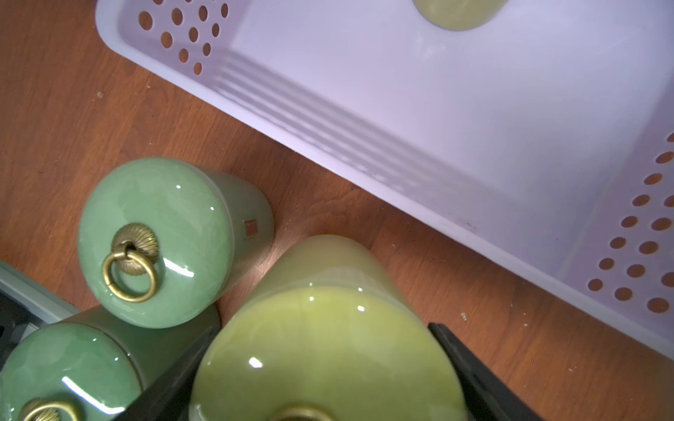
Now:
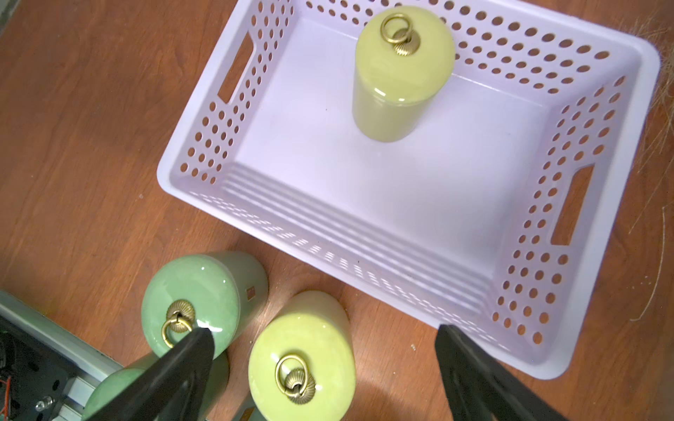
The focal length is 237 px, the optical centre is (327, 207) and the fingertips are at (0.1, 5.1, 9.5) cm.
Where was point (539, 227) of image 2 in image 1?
out of view
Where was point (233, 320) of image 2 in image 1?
[223, 263]
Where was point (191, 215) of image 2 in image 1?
[170, 125]
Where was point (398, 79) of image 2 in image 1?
out of view
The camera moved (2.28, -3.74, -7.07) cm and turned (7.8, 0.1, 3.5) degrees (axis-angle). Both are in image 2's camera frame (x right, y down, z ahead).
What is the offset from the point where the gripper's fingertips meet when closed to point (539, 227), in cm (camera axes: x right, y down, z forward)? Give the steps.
Same point in image 1: out of view, so can't triangulate
Depth by eye ≈ 21.2 cm
Right of the camera ≈ 19.1 cm
Down from the camera ≈ 1.7 cm
Offset = (right, down, depth) - fingertips = (19.1, 1.7, 21.2) - (0.1, 5.1, 9.5) = (19.0, -3.4, 11.7) cm
Is that point where the fingertips would close? no
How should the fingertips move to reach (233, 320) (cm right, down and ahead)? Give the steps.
Same point in image 1: (223, 263)
Lens distortion: small, but non-square pixels can throw off triangulation
Depth by eye ≈ 17.8 cm
Right of the camera ≈ -7.0 cm
Down from the camera ≈ 8.0 cm
Offset = (right, down, depth) - fingertips = (-7.0, 8.0, 17.8) - (0.1, 5.1, 9.5) = (-7.1, 2.9, 8.3) cm
Is that point where the fingertips would close? no
